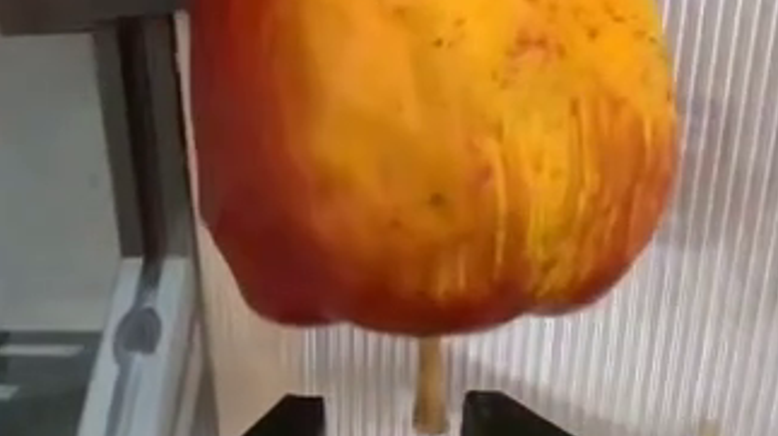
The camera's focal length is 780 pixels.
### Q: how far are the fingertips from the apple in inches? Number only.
1.8

